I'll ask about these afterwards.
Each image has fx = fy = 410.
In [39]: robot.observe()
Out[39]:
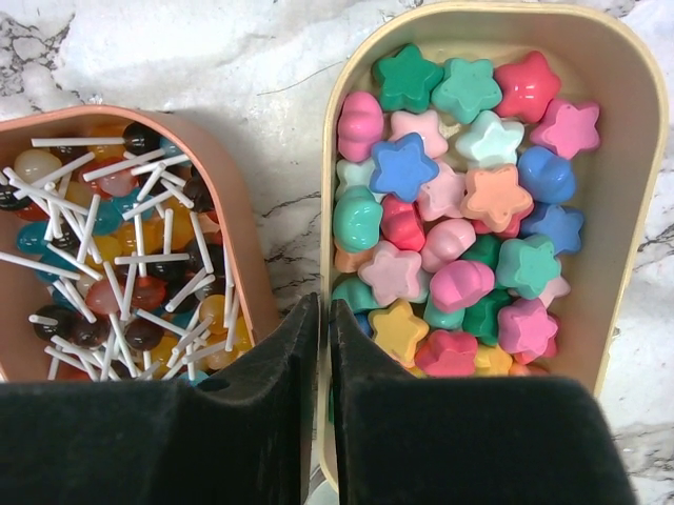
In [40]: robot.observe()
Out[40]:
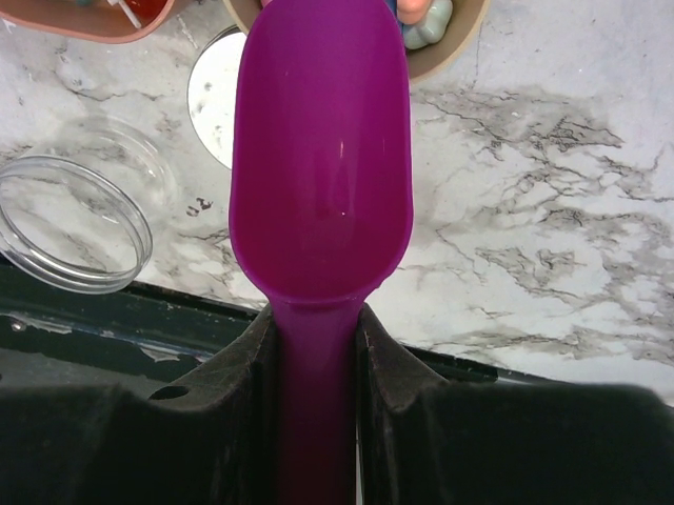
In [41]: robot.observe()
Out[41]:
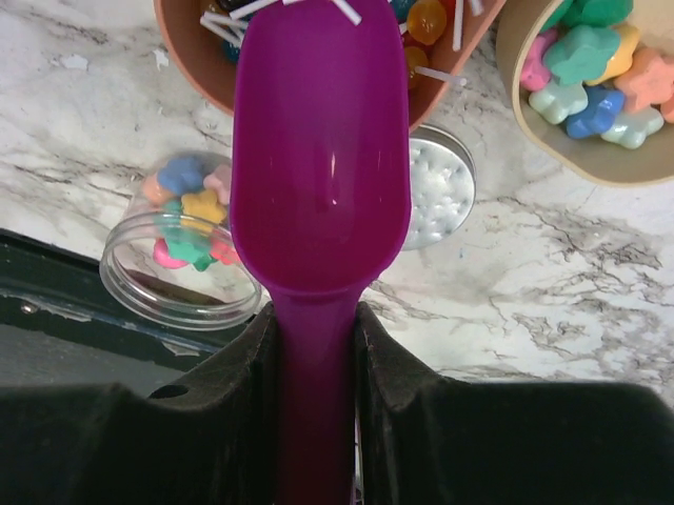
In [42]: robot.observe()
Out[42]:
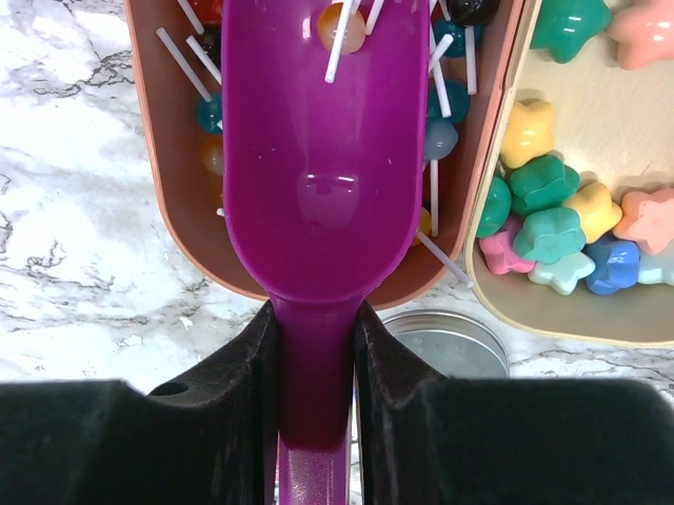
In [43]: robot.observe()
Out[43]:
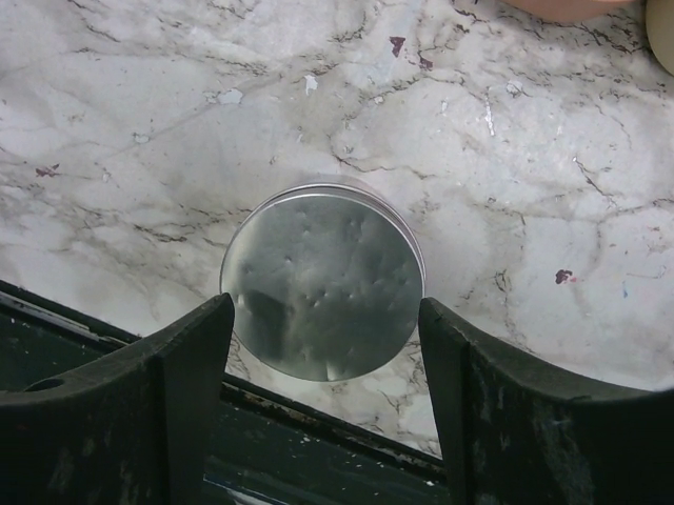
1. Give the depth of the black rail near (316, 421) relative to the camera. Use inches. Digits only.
10.4
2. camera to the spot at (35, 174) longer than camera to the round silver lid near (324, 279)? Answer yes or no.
yes
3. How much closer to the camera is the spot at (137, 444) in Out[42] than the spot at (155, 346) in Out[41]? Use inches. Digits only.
13.8
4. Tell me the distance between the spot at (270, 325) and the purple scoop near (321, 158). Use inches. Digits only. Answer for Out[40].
2.5
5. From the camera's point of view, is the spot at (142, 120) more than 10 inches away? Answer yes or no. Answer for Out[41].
no
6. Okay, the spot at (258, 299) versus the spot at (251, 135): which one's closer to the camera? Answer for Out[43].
spot at (258, 299)
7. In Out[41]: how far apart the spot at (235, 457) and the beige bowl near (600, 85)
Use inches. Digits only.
7.7
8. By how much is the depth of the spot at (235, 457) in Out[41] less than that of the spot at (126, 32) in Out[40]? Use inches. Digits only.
4.0
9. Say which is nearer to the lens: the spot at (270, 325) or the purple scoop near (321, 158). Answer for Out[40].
spot at (270, 325)
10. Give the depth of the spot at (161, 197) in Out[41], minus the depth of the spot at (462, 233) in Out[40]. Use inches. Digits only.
-2.1
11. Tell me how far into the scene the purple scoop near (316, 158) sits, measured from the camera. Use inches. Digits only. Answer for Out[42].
5.5
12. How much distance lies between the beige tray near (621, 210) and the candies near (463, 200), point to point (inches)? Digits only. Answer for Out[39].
2.0
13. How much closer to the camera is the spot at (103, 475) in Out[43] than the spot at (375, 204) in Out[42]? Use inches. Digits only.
2.5
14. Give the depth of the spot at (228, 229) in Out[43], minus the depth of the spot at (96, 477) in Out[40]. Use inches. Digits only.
7.7
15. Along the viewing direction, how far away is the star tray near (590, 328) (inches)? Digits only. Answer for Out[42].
5.9
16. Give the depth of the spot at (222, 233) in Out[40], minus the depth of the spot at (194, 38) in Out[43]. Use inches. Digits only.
3.2
